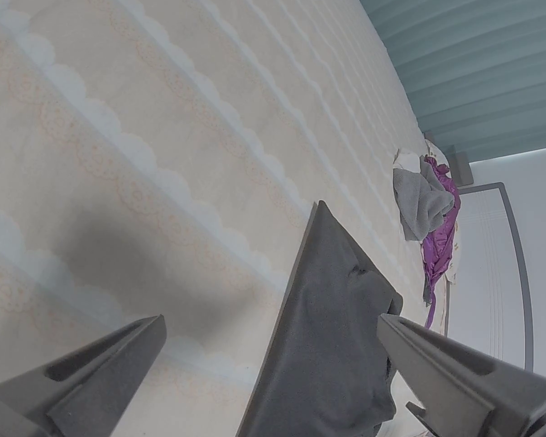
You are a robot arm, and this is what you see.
Of the two, the point at (307,127) and the point at (368,96), which one is farther back?
=> The point at (368,96).
Report the depth value at the point at (63,272).
=> Approximately 85 mm.
Less than 300 mm between the lens and the point at (433,303)? Return a boolean.
=> False
